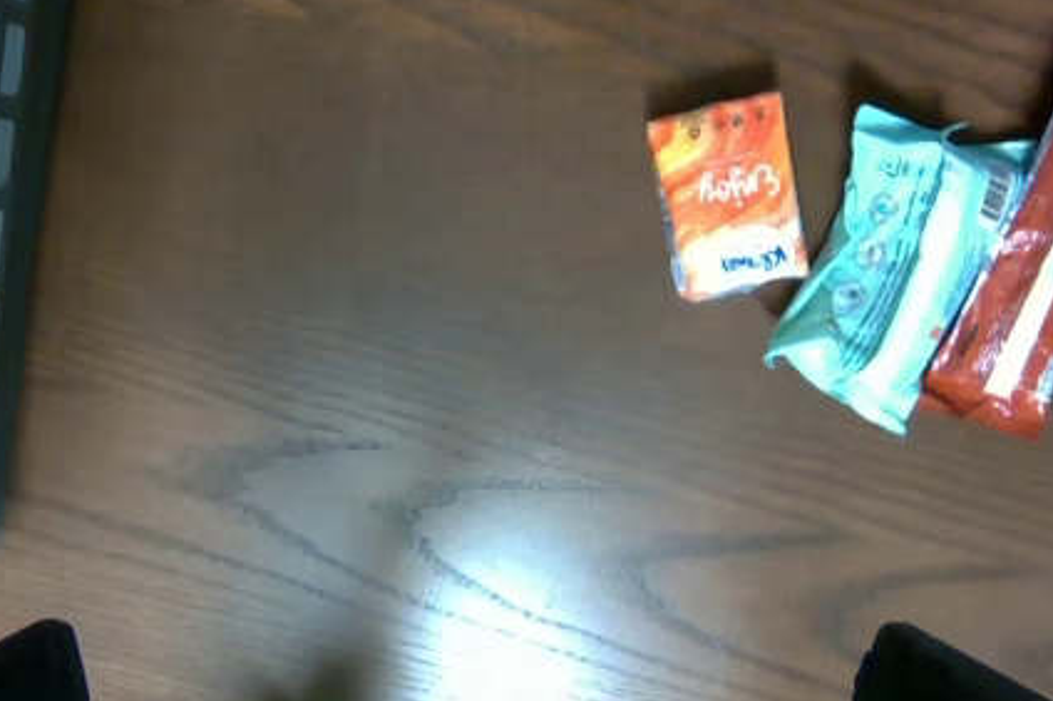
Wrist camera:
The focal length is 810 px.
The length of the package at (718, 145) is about seven centimetres.
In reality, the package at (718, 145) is five centimetres wide.
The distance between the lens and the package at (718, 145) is thirty-one centimetres.
